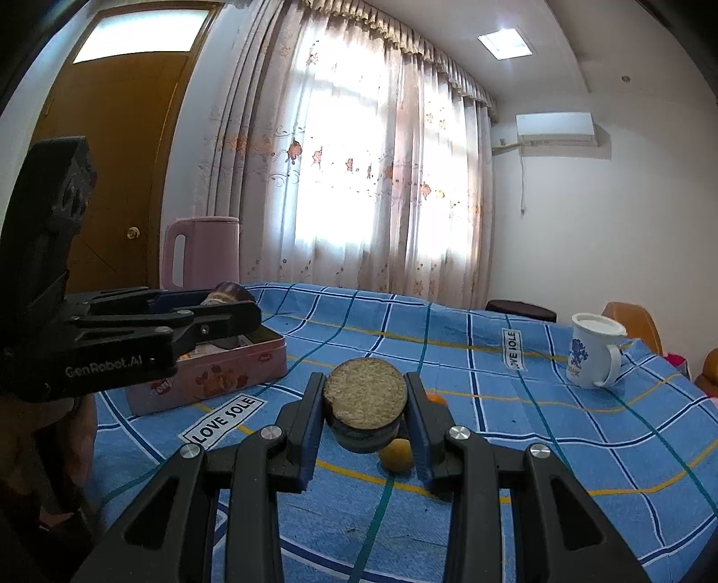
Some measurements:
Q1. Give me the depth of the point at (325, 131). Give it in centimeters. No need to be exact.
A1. 122 cm

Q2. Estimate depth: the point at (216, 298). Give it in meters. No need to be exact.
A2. 0.15 m

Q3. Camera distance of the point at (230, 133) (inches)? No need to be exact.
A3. 36 in

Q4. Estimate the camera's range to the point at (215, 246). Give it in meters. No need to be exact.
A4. 0.51 m

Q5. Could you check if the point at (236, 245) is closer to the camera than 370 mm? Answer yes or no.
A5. no

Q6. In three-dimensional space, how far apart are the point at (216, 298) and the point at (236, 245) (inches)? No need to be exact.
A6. 18 in

